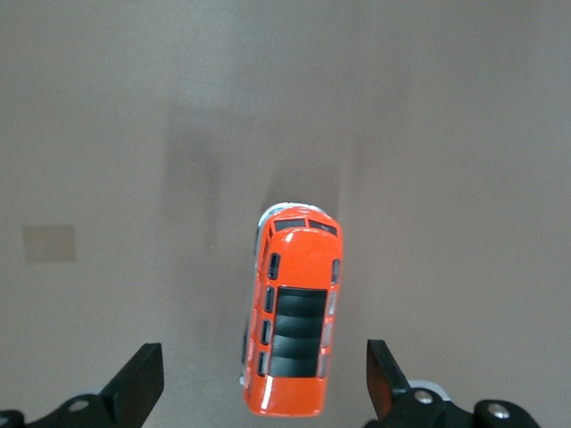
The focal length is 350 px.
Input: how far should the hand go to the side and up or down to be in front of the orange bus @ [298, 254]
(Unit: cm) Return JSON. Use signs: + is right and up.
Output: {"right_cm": 1.6, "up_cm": 4.1}
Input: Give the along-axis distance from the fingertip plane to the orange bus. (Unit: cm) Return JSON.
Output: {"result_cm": 2.1}
